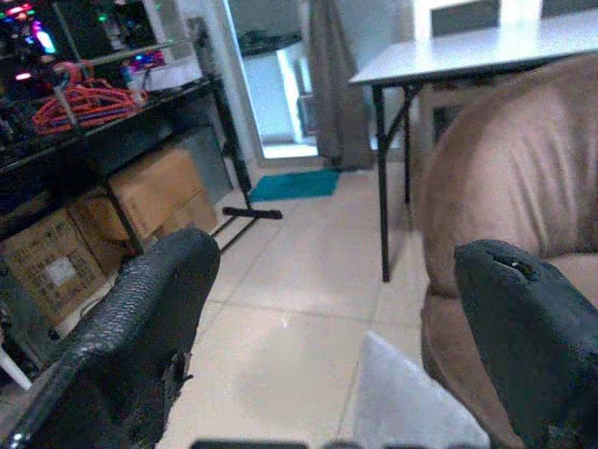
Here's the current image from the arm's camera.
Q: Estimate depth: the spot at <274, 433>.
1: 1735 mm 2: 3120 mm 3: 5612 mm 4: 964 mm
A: 4
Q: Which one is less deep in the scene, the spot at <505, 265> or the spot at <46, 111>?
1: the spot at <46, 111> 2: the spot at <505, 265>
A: 2
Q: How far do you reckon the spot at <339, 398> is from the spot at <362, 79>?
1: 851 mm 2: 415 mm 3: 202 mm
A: 1
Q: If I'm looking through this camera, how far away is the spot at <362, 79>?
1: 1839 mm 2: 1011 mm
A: 2
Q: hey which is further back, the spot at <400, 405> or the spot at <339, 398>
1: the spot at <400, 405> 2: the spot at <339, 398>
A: 2
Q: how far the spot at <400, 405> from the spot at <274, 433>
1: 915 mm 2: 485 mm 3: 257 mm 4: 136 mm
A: 2
